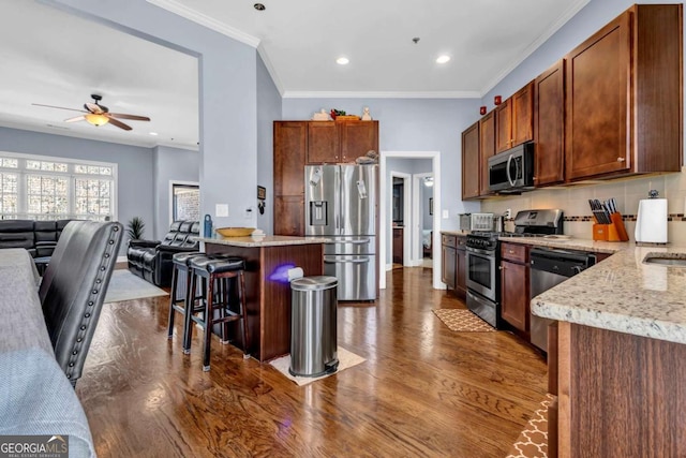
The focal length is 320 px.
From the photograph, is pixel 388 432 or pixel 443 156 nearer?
pixel 388 432

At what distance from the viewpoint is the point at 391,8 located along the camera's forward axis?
287 cm

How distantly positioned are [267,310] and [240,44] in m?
2.73

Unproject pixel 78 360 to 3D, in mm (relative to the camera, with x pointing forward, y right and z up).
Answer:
(950, -790, -394)

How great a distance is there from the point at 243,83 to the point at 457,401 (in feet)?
11.0

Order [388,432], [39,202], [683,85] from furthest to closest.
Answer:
[39,202], [683,85], [388,432]

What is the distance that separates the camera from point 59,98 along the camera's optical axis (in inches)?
200

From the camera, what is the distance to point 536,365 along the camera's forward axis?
2279mm

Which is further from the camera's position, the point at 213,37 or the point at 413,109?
the point at 413,109

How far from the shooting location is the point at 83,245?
40.9 inches

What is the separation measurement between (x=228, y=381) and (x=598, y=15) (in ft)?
13.2

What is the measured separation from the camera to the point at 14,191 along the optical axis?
652 centimetres

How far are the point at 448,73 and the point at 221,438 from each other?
4.43 metres

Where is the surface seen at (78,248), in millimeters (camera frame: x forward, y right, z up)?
(1060, -881, -64)

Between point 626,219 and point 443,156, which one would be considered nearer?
point 626,219

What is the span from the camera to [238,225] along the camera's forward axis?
129 inches

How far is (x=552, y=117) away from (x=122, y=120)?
23.2 ft

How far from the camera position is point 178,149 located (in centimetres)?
828

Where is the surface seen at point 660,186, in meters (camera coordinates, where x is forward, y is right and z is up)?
(2.16, 2.16, 0.29)

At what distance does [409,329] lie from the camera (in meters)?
3.01

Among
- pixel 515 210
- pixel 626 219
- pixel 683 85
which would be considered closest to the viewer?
pixel 683 85

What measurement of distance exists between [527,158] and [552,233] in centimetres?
78

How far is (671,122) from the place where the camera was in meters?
2.01
